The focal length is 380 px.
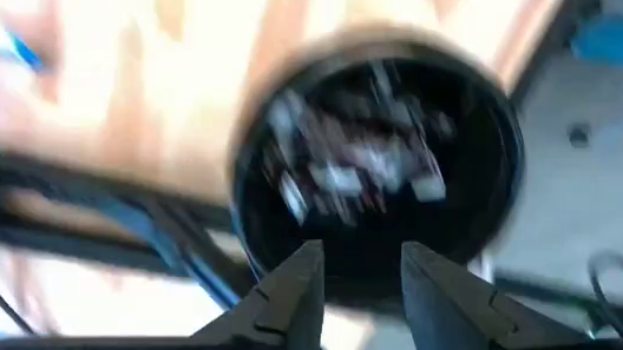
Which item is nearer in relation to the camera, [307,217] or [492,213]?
[492,213]

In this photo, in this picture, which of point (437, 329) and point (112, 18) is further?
point (112, 18)

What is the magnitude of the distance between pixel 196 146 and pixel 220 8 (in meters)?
0.099

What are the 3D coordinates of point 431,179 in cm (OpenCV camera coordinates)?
(7.4, 0.3, 23.1)

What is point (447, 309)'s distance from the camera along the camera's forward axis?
7.2 centimetres

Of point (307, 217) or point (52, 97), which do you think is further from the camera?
point (52, 97)

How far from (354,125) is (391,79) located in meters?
0.034

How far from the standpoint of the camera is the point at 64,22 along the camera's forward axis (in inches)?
9.84

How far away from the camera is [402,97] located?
18.8 cm

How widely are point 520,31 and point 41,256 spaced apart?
415 millimetres

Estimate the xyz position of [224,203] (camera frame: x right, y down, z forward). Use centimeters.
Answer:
(-7.1, 2.4, 31.6)

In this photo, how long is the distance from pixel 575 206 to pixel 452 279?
1.644 m

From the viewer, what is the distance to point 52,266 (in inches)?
12.95

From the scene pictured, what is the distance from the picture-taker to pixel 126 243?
1.013 feet

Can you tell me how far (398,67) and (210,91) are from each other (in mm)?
150

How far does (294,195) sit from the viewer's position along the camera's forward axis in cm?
22.3

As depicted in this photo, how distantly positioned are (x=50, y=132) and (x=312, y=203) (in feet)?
0.651

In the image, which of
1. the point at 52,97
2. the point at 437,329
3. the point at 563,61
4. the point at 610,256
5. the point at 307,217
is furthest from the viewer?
the point at 610,256

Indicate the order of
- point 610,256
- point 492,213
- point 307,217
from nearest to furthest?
1. point 492,213
2. point 307,217
3. point 610,256

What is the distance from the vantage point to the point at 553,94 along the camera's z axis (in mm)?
1172

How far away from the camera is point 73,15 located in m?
0.248

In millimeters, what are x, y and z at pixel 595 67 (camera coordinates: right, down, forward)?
(871, -330, 1136)

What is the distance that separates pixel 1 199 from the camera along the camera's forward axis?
0.957 ft
